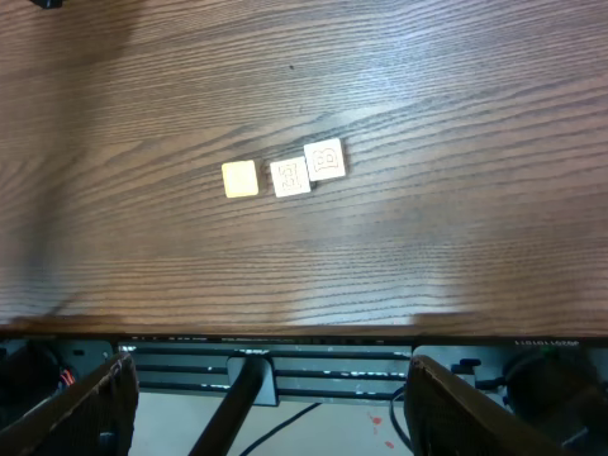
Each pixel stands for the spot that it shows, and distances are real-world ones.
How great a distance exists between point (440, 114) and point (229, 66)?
0.185 metres

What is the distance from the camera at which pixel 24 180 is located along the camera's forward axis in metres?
0.432

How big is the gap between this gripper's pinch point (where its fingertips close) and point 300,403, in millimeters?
346

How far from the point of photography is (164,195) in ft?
1.321

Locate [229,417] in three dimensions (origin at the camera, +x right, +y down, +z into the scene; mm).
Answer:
(-60, 152, 325)

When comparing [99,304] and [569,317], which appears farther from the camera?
[99,304]

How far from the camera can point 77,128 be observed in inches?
16.00

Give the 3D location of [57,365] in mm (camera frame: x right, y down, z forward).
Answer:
(-279, 156, 441)

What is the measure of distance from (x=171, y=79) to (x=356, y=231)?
22.3cm

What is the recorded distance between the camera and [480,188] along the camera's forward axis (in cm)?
34.6

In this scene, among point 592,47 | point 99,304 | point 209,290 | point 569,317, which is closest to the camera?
point 592,47

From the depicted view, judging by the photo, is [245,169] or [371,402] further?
[371,402]

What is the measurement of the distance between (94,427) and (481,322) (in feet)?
1.165

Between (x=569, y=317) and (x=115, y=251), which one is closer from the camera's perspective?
(x=569, y=317)

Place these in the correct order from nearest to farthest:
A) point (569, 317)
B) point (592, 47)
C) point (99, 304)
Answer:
point (592, 47), point (569, 317), point (99, 304)

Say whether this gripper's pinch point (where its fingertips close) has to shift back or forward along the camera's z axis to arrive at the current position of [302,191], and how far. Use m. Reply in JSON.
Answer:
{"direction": "forward", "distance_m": 0.249}

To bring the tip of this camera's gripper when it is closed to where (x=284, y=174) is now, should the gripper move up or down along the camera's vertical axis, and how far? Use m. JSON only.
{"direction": "up", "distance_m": 0.079}

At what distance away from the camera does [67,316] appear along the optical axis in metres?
0.458

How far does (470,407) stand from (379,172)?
0.300 meters

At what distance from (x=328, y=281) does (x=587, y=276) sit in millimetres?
206

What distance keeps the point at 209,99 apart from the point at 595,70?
30.4cm

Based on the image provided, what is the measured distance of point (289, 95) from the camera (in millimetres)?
359

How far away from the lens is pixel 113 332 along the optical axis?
44.8 cm

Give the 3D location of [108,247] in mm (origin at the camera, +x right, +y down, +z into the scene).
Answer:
(-212, 21, 428)

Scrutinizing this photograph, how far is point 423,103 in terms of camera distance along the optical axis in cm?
34.1

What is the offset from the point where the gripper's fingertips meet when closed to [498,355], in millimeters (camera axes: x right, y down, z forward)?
(151, 60, 222)

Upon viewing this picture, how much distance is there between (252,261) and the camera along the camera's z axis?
0.398 m
